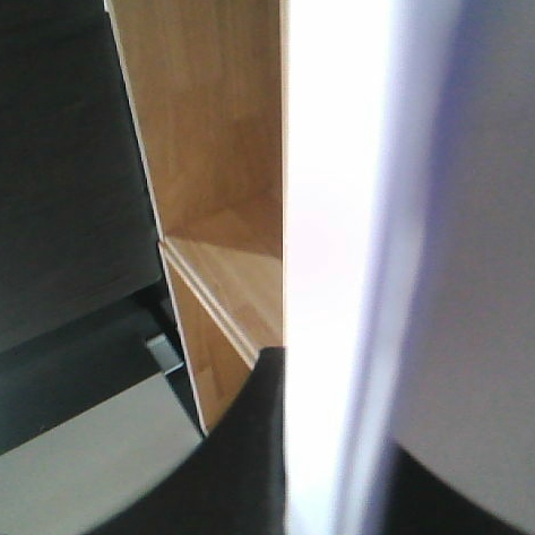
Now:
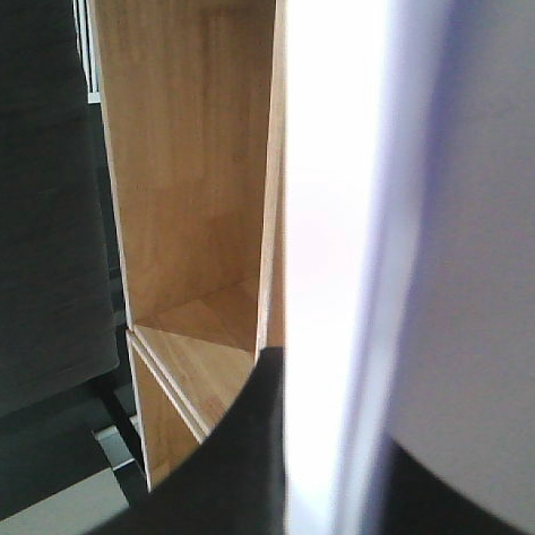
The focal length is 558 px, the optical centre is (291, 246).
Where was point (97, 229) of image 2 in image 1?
[127, 143]
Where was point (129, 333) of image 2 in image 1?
[161, 244]
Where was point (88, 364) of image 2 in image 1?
[132, 277]
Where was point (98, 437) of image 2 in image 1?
[149, 344]
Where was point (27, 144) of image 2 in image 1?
[47, 56]
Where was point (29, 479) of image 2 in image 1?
[89, 383]
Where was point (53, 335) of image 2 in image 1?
[96, 250]
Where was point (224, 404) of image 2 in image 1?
[259, 311]
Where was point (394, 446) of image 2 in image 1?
on the gripper
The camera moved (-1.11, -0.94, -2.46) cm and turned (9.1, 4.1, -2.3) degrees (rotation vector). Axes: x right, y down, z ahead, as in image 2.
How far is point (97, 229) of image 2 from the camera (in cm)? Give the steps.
Match in image 1: (127, 143)
Lens distortion: small
With the camera's turn undone = (127, 143) rotated by (-9.1, -4.1, 2.3) degrees = (88, 224)
Parallax in x = 88 - 97 = -9 px, too small to triangulate
Depth by eye: about 121.9 cm
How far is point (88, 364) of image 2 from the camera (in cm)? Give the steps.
Match in image 1: (132, 277)
Lens distortion: small
With the camera's turn undone = (132, 277) rotated by (-9.1, -4.1, 2.3) degrees = (81, 362)
Parallax in x = 81 - 88 = -7 px, too small to triangulate
Depth by eye: about 136.2 cm
